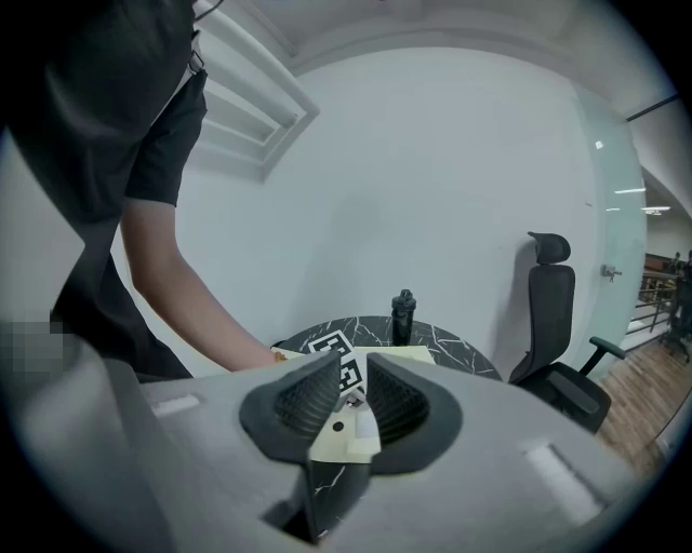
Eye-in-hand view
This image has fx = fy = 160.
Find a black bottle and give the pixel.
[402, 317]
